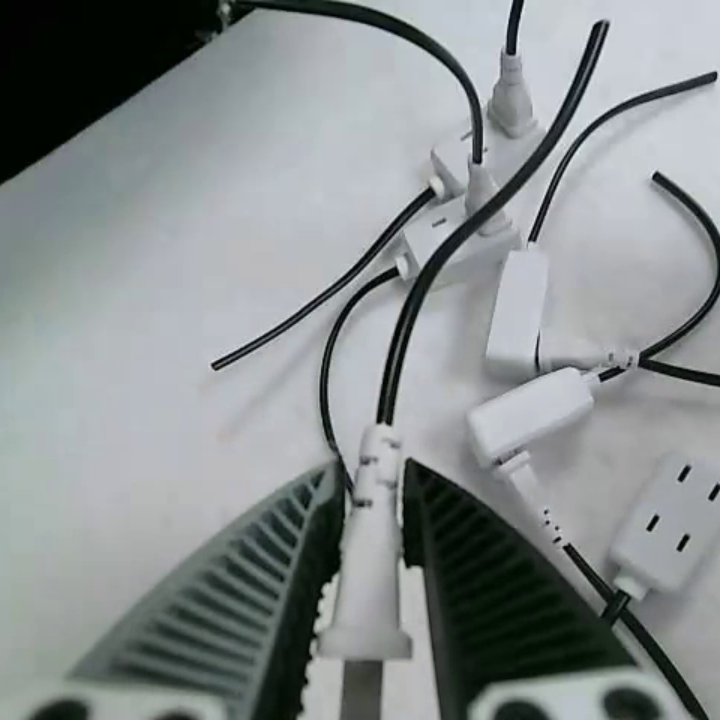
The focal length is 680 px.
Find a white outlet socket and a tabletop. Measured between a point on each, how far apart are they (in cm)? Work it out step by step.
White outlet socket: at (678, 525), depth ≈ 24.3 cm
Tabletop: at (96, 377), depth ≈ 34.3 cm
Difference across the image ≈ 25.7 cm
Depth difference = 34.3 − 24.3 = 10.0 cm
Total distance = √(difference across the image² + depth difference²) = √(25.7² + 10.0²) = 27.6 cm
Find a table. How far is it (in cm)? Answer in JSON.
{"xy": [96, 345], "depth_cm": 34.9}
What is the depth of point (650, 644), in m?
0.248
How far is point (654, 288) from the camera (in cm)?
29.1
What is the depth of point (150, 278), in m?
0.354
